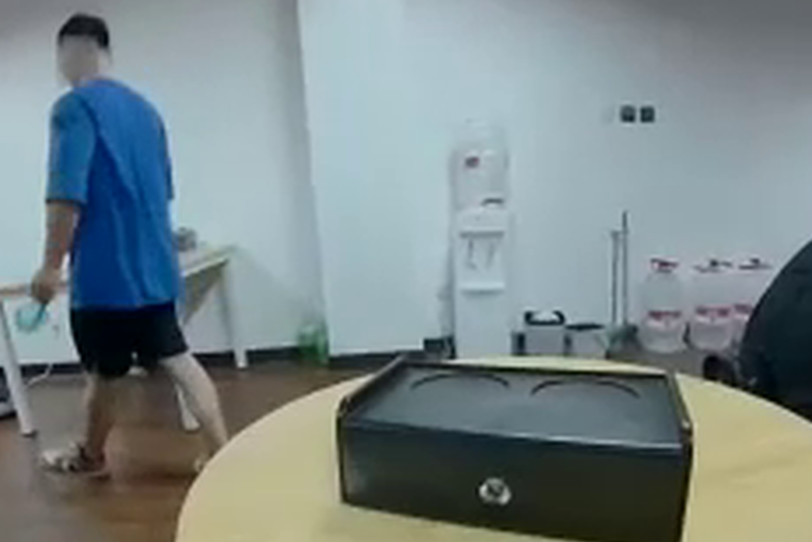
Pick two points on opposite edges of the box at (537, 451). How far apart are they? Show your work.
True size ≈ 23.4 cm
Opposite edges: (336, 437), (692, 463)
Apparent size = sqrt((692 - 336)^2 + (463 - 437)^2) = 357 px
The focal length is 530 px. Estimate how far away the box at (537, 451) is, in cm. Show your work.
Distance = focal length * true size / apparent size = 530 * 23.4 / 357 = 34.7 cm
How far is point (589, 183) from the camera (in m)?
2.756
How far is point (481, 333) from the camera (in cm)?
274.9
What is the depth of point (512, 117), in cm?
269.9
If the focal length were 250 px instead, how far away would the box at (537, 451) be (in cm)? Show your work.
Distance = focal length * true size / apparent size = 250 * 23.4 / 357 = 16.4 cm
